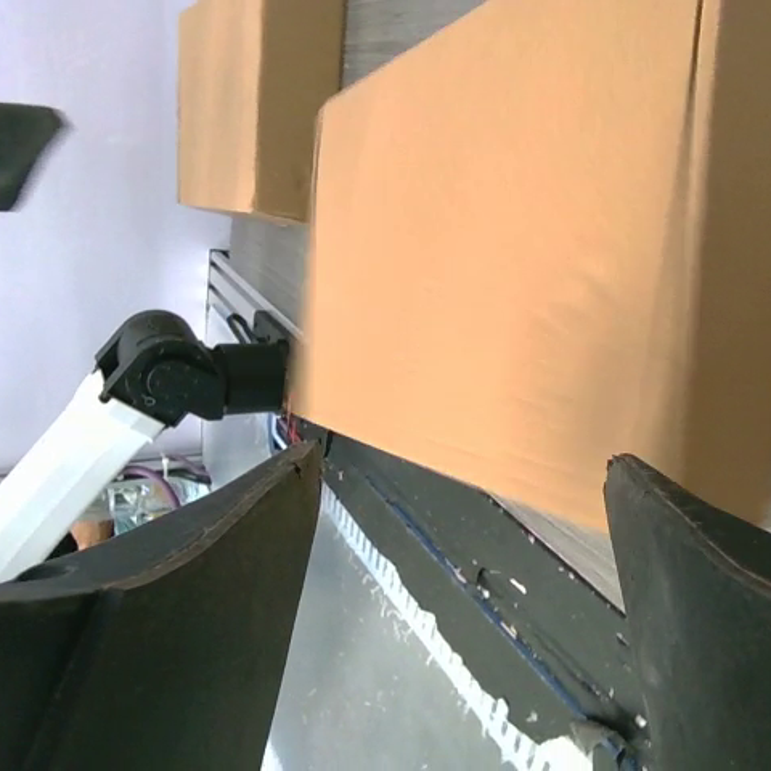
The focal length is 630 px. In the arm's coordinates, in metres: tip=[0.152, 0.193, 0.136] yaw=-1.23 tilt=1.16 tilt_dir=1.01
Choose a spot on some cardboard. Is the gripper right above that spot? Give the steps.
Cardboard: pixel (558, 233)
Where the gripper would land: (630, 439)
Offset right in the picture ≈ -0.032 m
Offset up in the picture ≈ 0.063 m
Picture right, in the arm's axes = (cos(yaw), sin(yaw)) = (cos(-1.23), sin(-1.23)) = (0.334, -0.942)
Picture up, in the arm's axes = (-sin(yaw), cos(yaw)) = (0.942, 0.334)
Move = offset right · picture right + offset up · picture up = -0.032 · (0.334, -0.942) + 0.063 · (0.942, 0.334) = (0.049, 0.051) m
Goal = tip + move = (0.152, 0.193) + (0.049, 0.051) = (0.201, 0.244) m
Distance to move = √(0.049² + 0.051²) = 0.071 m
Lined up (within 0.02 m)? 0.071 ≥ 0.02, so no
